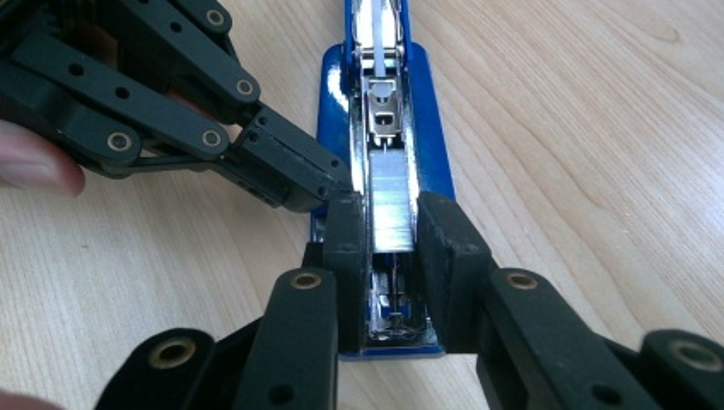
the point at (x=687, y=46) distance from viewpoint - 7.2 in
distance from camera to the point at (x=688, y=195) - 6.1 in
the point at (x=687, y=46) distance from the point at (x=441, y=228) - 7.8 in
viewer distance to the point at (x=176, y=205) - 6.1 in
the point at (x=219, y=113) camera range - 4.7 in
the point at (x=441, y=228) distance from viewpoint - 3.1 in
